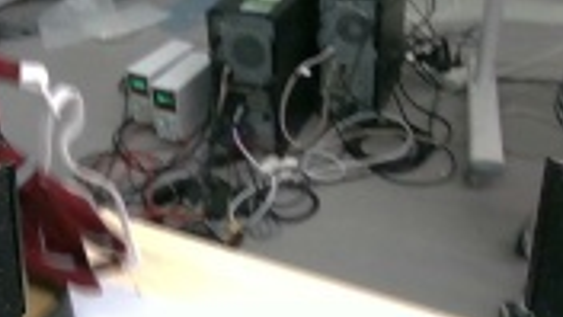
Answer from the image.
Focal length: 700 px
Question: Could you figure out which of the cloth at (62, 225) and pixel (507, 59) is farther away? Tell me briefly.
Answer: Probably pixel (507, 59).

Question: What's the length of the vector from the cloth at (62, 225) to pixel (219, 56)? No need to be exact. Tell me briefly.
Answer: roughly 1.3 m

Question: Say whether pixel (52, 36) sits closer to the lens than pixel (305, 196) does.
Answer: No

Question: Quick one: depth of pixel (503, 52)? No need to be exact. Tell me briefly.
Answer: About 2.2 m.

Question: Pixel (532, 46) nearer to the lens than pixel (379, 187)?
Answer: No

Question: Report the depth value at pixel (219, 56). No need to be exact. Tell me briefly.
Answer: Maybe 1.6 m.

